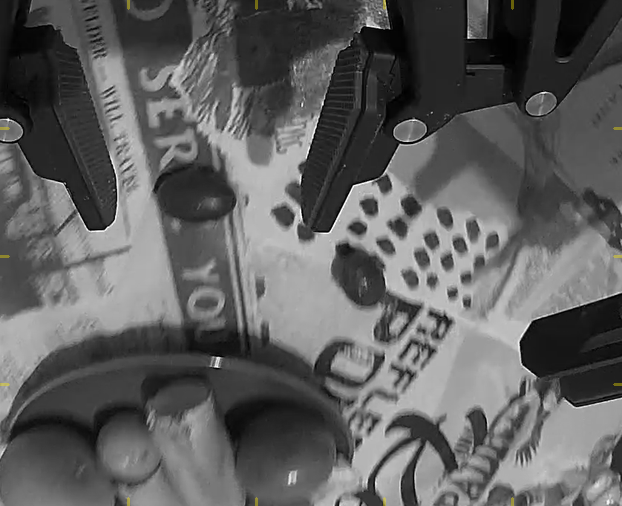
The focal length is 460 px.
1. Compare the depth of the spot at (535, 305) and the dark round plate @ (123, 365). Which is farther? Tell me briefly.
The spot at (535, 305), by depth.
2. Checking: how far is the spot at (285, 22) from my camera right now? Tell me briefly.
The spot at (285, 22) sits about 143 millimeters away.
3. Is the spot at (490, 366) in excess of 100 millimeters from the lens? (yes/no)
yes
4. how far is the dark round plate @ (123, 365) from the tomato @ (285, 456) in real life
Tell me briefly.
They're about 83 millimeters apart.
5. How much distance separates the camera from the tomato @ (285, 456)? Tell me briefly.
Somewhere near 191 millimeters.
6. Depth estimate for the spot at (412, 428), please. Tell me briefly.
Close to 280 millimeters.
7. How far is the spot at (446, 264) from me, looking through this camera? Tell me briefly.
About 220 millimeters from the camera.
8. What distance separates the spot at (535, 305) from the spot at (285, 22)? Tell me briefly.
Somewhere around 213 millimeters.
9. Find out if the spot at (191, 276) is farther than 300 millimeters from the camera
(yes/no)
no
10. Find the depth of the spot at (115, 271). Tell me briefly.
About 171 millimeters from the camera.
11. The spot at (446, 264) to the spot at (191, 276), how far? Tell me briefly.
Roughly 121 millimeters in a straight line.
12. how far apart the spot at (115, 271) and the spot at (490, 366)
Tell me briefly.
My estimate is 232 millimeters.
